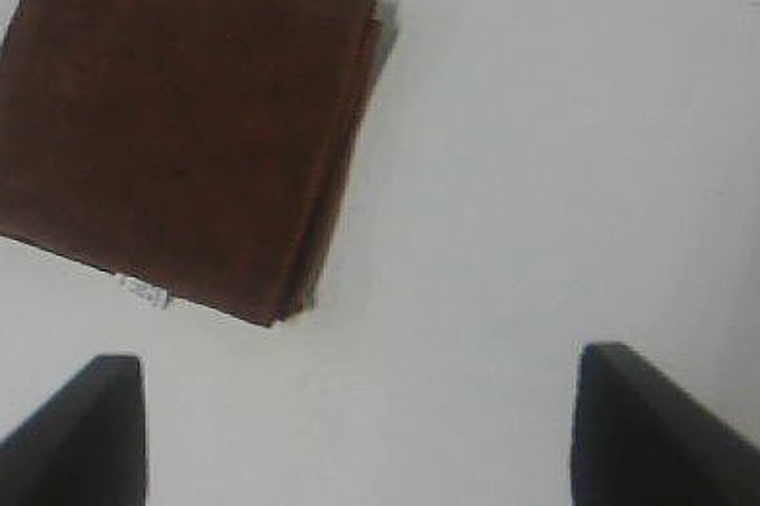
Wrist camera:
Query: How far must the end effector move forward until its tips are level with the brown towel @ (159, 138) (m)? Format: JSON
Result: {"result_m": 0.298}
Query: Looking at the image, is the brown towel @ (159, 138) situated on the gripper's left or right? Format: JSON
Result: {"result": "left"}
